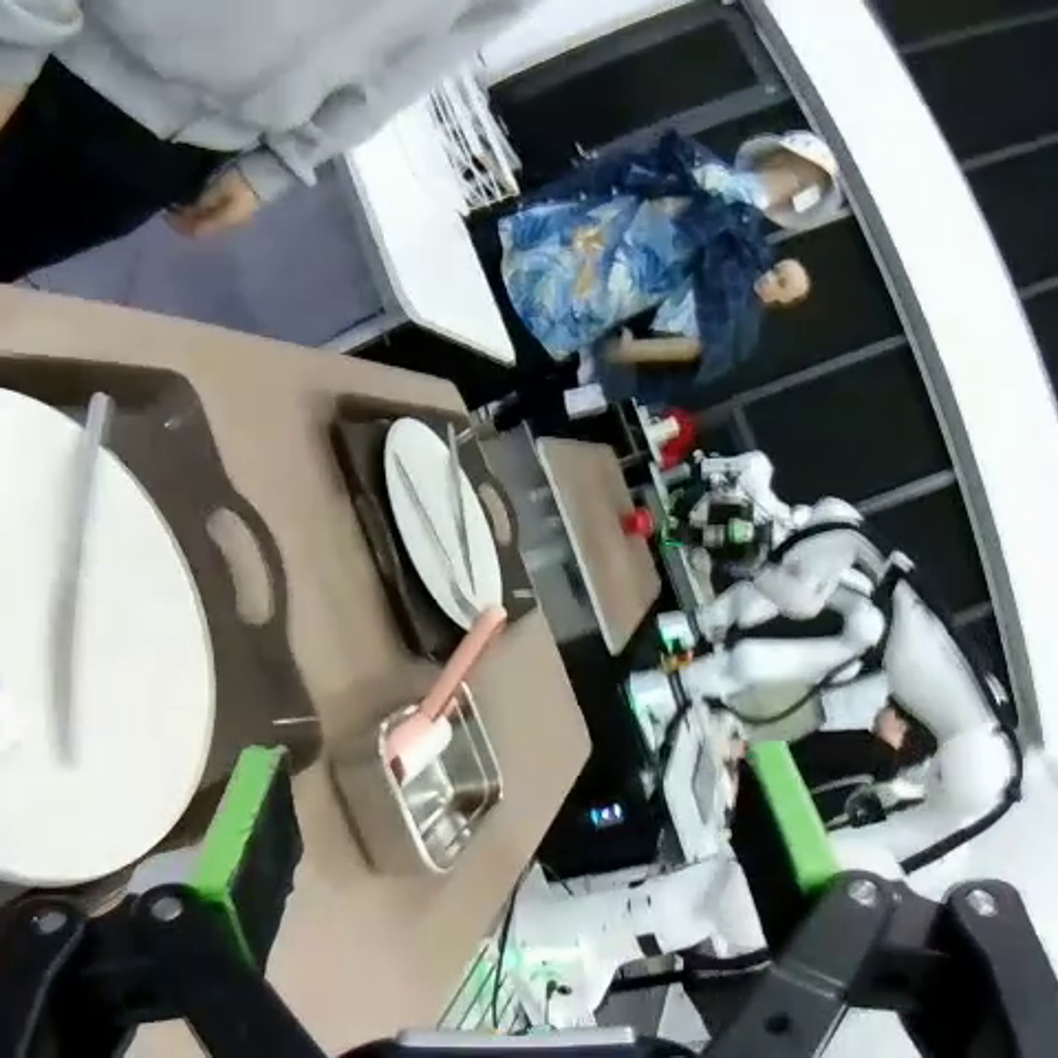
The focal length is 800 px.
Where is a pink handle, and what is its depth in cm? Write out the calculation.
Location: (490, 622)
Edges: (427, 717), (499, 606)
Size in the image = sqrt((499 - 427)**2 + (717 - 606)**2) = 132 px
True size ~ 10.5 cm
Distance from the camera = focal length * true size / size in the image = 800 * 10.5 / 132 = 63.6 cm
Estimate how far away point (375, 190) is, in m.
1.194
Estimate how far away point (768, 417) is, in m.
4.424
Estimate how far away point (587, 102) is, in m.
4.421
